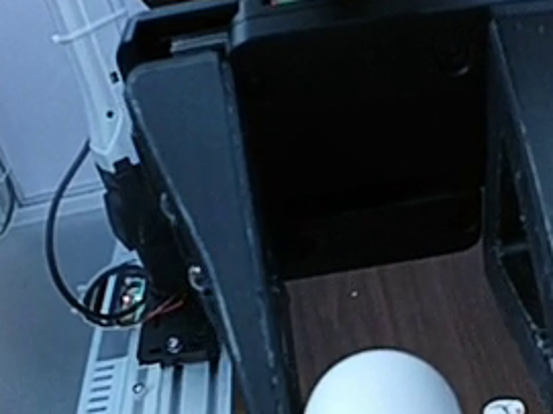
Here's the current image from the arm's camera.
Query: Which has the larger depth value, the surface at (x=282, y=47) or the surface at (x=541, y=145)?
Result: The more distant is the surface at (x=282, y=47).
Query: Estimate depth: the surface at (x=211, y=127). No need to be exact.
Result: 117 mm.
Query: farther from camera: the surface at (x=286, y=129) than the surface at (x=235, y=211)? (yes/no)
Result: Yes
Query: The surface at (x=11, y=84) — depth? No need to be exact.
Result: Approximately 735 mm.
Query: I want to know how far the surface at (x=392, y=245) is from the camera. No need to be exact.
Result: 162 mm, roughly.
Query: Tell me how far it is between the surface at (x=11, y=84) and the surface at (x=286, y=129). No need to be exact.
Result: Estimated: 677 mm.
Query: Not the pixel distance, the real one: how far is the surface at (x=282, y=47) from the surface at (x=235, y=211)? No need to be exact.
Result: 36 mm
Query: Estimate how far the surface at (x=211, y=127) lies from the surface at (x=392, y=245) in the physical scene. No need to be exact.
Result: Looks like 63 mm.
